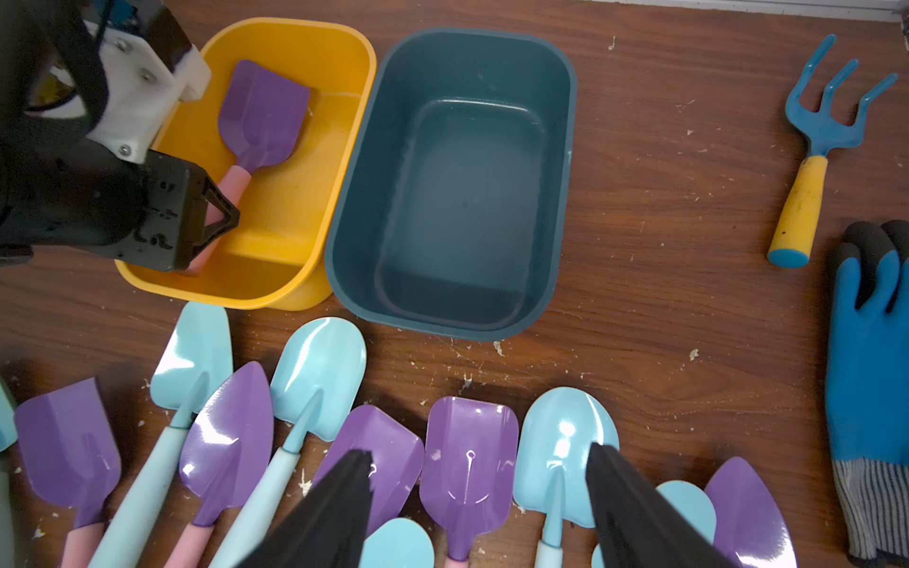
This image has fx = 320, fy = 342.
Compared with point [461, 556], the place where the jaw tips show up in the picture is higher.
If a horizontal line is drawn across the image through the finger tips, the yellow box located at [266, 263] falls above it.
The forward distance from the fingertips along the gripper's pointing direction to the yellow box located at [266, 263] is 0.221 m.
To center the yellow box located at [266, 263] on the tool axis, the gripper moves 0.200 m to the left and 0.032 m down.
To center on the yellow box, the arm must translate left.
